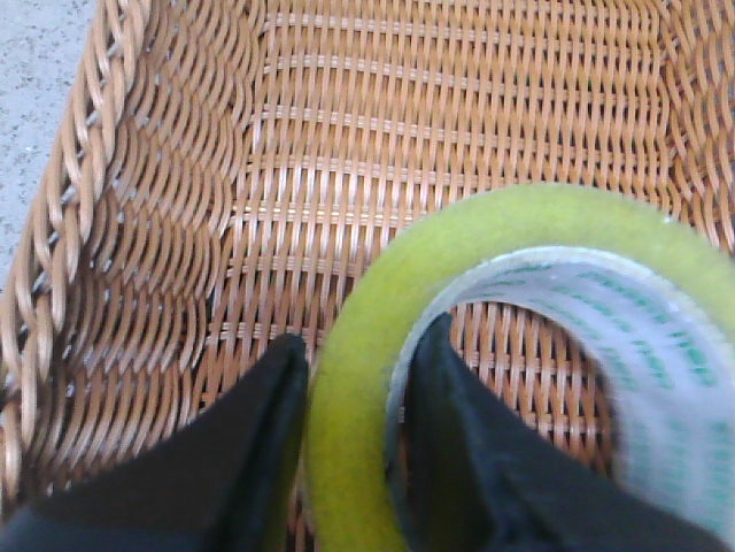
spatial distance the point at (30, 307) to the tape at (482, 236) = 4.0 inches
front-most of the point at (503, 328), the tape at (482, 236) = the tape at (482, 236)
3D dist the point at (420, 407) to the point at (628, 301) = 2.4 inches
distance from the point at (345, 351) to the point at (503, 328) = 3.2 inches
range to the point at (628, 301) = 5.5 inches
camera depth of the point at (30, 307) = 4.9 inches
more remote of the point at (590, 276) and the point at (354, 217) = the point at (354, 217)
